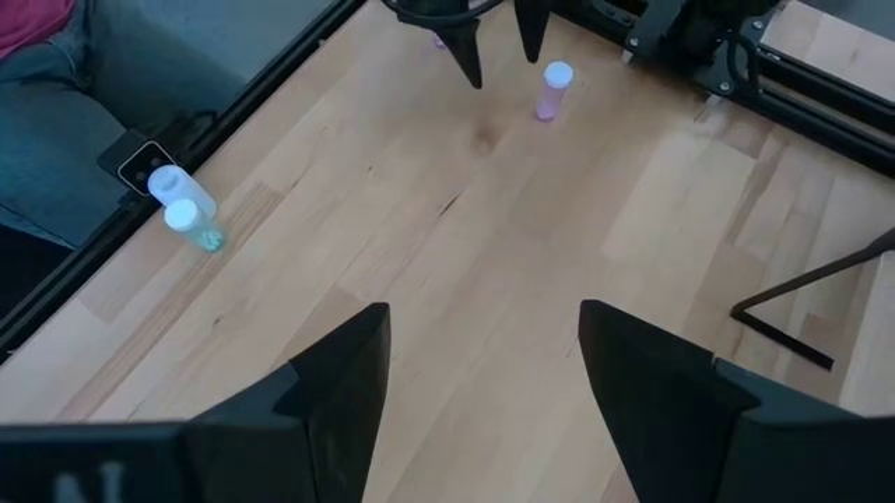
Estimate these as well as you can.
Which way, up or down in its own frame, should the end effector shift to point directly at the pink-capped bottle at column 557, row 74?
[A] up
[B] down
A
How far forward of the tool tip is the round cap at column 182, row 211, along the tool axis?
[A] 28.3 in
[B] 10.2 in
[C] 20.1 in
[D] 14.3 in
B
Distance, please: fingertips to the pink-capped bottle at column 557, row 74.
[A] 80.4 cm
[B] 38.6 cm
B
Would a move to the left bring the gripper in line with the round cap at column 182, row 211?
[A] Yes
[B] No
A
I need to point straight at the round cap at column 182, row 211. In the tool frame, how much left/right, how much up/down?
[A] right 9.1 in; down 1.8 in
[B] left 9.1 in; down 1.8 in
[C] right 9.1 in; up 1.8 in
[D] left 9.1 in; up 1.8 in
B
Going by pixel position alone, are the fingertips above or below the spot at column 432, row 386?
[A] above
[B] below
A
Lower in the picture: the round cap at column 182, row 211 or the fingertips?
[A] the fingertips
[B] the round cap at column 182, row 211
A
